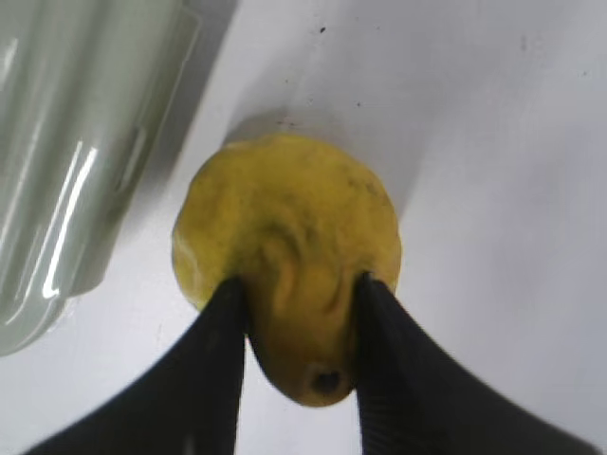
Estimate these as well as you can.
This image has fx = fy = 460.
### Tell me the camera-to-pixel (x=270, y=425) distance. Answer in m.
Pixel (x=270, y=425) sits about 0.200 m away.

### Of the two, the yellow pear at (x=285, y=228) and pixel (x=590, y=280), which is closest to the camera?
The yellow pear at (x=285, y=228) is closer to the camera.

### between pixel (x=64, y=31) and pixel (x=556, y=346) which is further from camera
The more distant is pixel (x=556, y=346).

